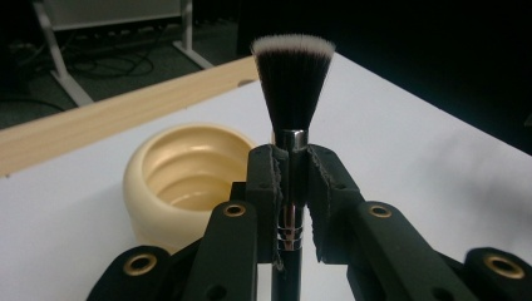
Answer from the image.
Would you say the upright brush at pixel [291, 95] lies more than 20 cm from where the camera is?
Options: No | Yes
No

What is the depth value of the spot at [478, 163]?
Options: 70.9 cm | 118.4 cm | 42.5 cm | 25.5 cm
42.5 cm

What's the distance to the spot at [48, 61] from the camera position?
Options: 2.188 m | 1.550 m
1.550 m

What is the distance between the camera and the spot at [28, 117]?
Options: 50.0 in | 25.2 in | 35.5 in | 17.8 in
50.0 in

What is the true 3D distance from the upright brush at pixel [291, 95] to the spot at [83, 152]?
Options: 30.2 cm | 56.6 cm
30.2 cm

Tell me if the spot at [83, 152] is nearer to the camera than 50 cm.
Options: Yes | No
Yes

